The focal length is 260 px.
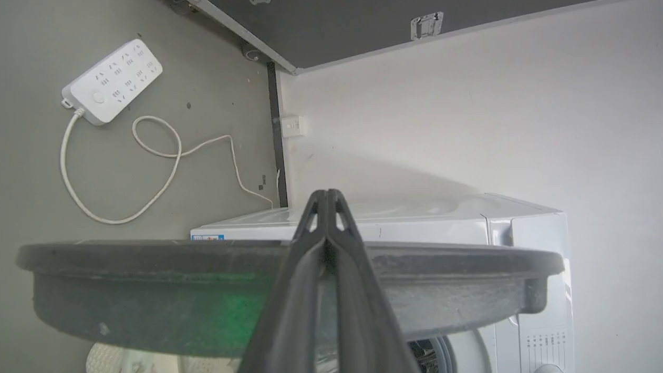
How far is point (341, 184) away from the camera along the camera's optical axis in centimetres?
113.6

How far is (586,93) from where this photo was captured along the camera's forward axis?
83.5cm

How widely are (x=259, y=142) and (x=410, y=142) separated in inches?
24.76

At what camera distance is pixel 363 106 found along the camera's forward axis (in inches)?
44.54

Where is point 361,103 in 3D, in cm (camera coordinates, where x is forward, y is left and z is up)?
(113.4, -13.2, 36.8)

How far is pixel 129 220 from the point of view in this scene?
0.572m

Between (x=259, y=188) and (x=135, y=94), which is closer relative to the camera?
(x=135, y=94)

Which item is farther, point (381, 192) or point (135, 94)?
point (381, 192)

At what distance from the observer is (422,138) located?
1043 mm

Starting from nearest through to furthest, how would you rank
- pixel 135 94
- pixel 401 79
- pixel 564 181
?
1. pixel 135 94
2. pixel 564 181
3. pixel 401 79

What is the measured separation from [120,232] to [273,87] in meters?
0.849

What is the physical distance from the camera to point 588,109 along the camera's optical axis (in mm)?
831

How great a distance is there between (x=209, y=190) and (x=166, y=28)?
0.492 m

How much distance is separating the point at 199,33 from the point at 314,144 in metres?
0.608

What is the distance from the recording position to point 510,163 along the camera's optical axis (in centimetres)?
93.7

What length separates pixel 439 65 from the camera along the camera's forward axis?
3.347ft

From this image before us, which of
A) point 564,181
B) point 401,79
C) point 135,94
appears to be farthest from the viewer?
point 401,79

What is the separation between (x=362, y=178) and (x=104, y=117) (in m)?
0.864

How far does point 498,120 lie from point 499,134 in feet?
0.180

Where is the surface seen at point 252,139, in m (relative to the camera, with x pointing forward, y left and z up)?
(1.032, 0.318, 0.189)

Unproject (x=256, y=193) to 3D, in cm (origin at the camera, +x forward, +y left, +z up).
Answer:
(101.7, 30.0, -2.9)

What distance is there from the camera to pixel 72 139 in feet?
1.602
